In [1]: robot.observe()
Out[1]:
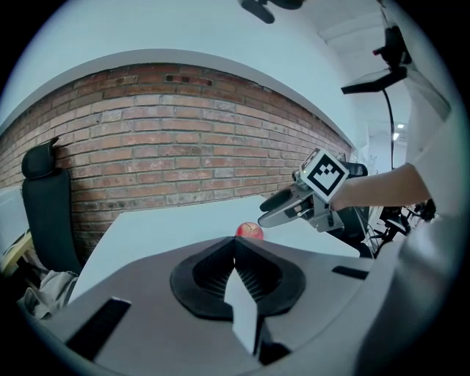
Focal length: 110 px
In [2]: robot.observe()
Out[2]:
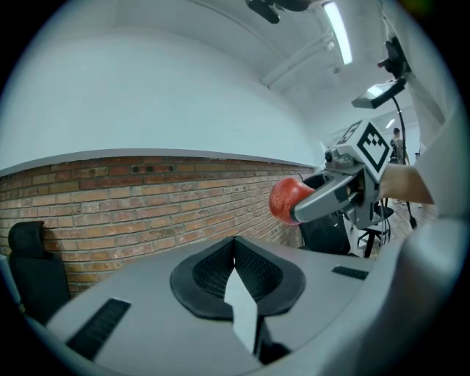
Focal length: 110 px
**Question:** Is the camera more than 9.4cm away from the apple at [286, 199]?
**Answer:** yep

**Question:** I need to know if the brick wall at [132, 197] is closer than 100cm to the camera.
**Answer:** yep

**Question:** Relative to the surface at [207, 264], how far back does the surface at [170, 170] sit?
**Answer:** How much farther the surface at [170, 170] is than the surface at [207, 264] from the camera: 50.8cm.

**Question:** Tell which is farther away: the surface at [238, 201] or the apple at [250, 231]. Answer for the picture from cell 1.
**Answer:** When the surface at [238, 201] and the apple at [250, 231] are compared by camera distance, the farther is the surface at [238, 201].

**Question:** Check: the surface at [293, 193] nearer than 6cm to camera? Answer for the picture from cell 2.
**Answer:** nope

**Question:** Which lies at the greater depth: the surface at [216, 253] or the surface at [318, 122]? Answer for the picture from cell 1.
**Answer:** Comparing how far the surface at [216, 253] and the surface at [318, 122] are from the camera, the farther is the surface at [318, 122].

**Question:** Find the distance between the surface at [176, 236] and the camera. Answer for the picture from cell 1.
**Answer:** From the lens, the surface at [176, 236] is about 33.9cm away.

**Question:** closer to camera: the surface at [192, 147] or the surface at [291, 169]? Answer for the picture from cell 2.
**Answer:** Depth-wise, of the surface at [192, 147] and the surface at [291, 169], the nearer is the surface at [192, 147].

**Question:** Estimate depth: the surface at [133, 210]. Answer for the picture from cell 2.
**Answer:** The distance from the camera to the surface at [133, 210] comes out to 43.4cm.

